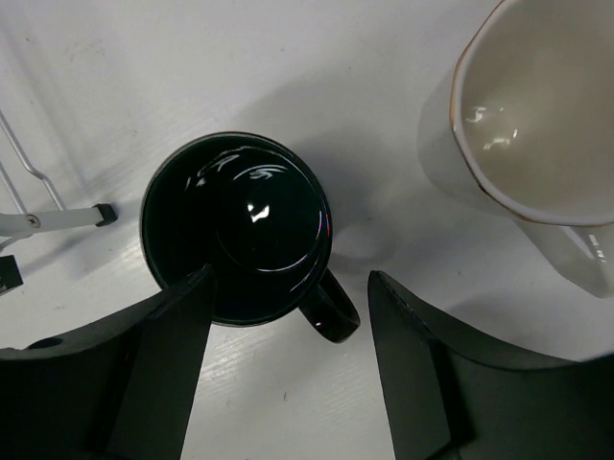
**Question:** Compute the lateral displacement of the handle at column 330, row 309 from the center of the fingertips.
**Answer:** 1.8 cm to the right.

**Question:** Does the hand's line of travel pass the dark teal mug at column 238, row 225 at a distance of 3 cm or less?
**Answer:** No.

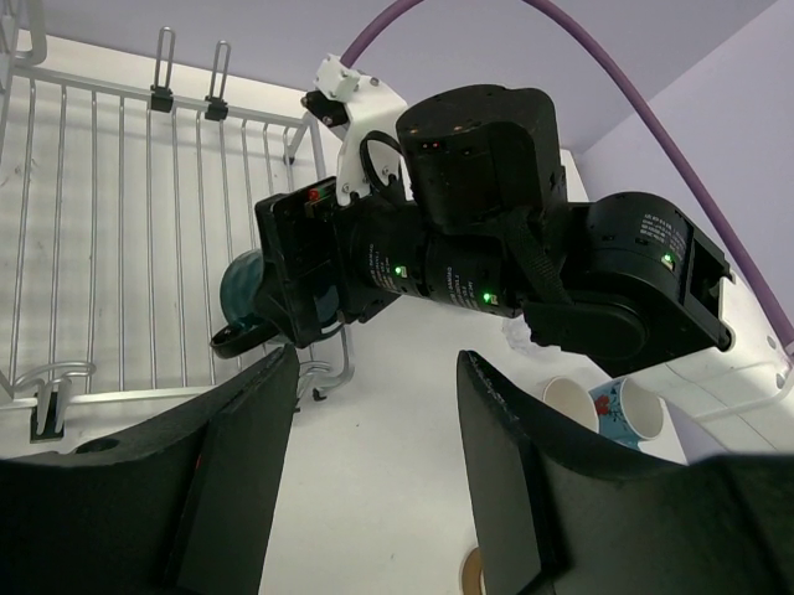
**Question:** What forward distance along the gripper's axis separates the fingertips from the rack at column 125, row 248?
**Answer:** About 25.4 cm.

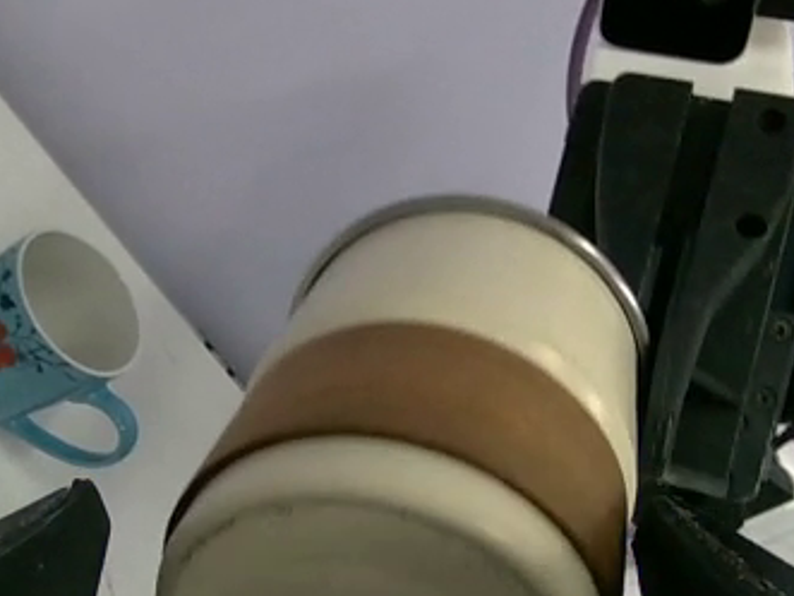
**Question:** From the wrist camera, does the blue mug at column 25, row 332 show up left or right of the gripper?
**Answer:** Left.

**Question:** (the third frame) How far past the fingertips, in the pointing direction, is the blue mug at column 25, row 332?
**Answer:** About 21.8 cm.

